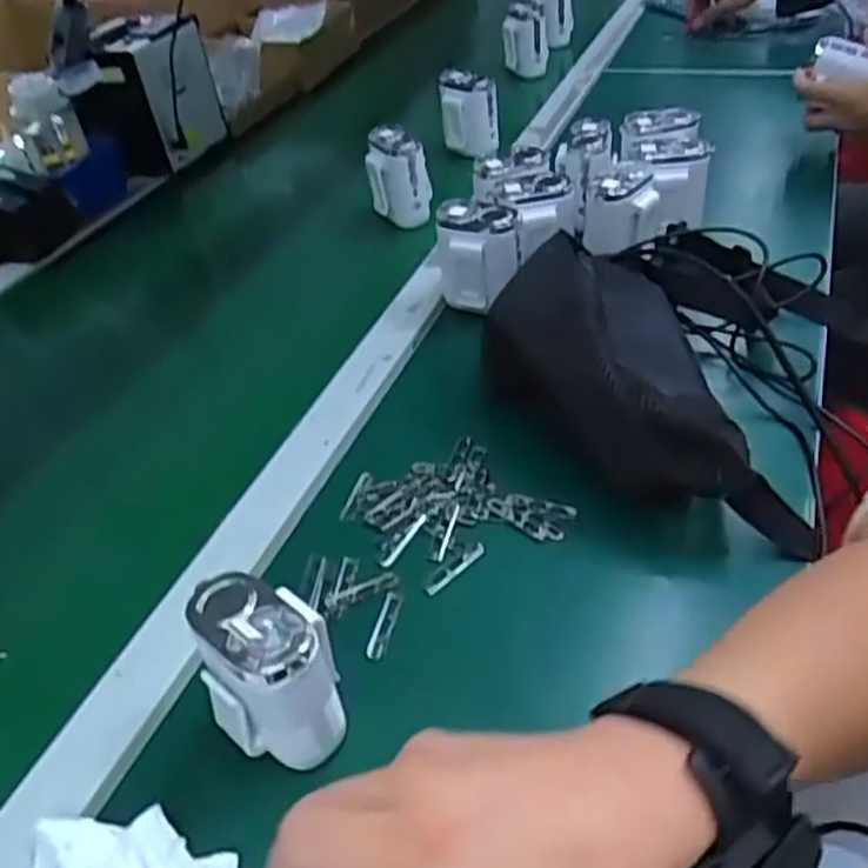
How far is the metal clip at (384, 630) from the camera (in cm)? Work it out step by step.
Edges: (398, 591), (371, 660)
Actual span ~ 4.1 cm
Span in the image = sqrt((398 - 371)**2 + (660 - 591)**2) = 74 px
Focal length ~ 790 px
Distance = focal length * actual span / span in the image = 790 * 4.1 / 74 = 43.8 cm
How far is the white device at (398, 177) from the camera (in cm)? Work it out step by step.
Edges: (387, 124), (409, 229)
Actual span ~ 10.6 cm
Span in the image = sqrt((409 - 387)**2 + (229 - 124)**2) = 107 px
Distance = focal length * actual span / span in the image = 790 * 10.6 / 107 = 78.3 cm
